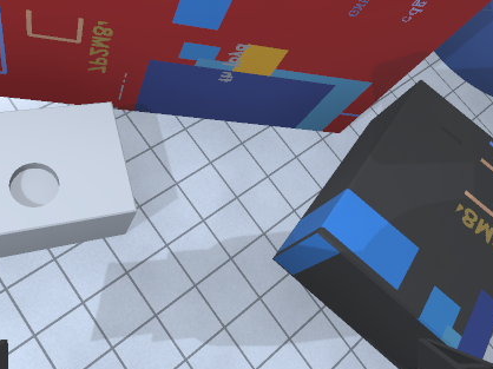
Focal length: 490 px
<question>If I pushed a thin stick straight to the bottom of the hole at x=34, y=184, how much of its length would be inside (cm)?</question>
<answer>About 0.4 cm</answer>
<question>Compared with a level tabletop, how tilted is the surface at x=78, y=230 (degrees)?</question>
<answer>About 90 deg</answer>
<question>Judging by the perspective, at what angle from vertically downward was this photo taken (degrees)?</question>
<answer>About 31 deg</answer>
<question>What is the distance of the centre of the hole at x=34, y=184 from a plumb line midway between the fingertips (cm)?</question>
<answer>About 7.0 cm</answer>
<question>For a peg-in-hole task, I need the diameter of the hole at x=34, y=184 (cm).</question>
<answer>About 1.5 cm</answer>
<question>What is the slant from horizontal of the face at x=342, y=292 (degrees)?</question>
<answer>About 90 deg</answer>
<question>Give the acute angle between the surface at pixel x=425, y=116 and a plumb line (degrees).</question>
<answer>About 90 deg</answer>
